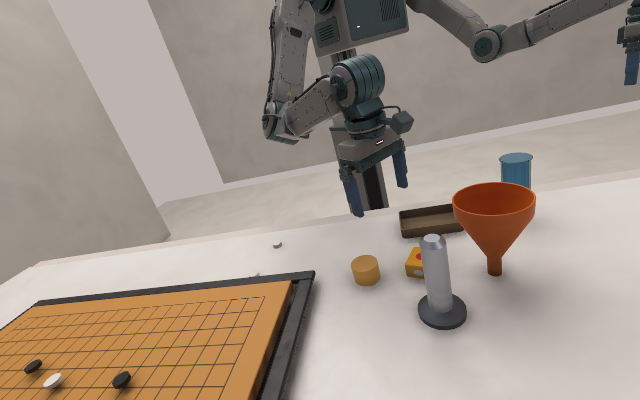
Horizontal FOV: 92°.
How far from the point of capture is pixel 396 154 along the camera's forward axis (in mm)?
576

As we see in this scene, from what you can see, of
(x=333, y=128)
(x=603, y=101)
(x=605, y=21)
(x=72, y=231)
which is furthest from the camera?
(x=603, y=101)

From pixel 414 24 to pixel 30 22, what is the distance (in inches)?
129.38

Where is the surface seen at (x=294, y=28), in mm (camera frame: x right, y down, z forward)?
(-69, -467, 839)

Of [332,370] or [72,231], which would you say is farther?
[72,231]

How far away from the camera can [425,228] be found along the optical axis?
66.3cm

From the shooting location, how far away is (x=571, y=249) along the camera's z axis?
1.736ft

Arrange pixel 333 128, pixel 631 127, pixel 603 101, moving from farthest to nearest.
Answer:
pixel 603 101
pixel 631 127
pixel 333 128

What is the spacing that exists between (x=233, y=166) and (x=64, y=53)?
7.083 feet

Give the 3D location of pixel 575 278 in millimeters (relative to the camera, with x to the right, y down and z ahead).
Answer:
(393, 121, 474)

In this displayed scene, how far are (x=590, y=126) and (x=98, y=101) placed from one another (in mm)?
4470

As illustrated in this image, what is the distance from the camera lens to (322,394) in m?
0.41

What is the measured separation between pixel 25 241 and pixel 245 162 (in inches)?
100.62

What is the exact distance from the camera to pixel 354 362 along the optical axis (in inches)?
17.41

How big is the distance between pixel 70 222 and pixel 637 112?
16.372 feet

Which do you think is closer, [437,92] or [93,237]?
[93,237]

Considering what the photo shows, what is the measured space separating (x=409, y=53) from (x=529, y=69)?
1.25 m

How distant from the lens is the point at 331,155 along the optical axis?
4.00m

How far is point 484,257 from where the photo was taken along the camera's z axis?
0.57 m

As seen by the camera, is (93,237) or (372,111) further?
(93,237)

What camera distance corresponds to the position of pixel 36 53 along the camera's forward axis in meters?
2.23

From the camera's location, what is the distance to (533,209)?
433 mm

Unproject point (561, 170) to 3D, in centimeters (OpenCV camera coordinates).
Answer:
(182.1, -22.2, 232.4)
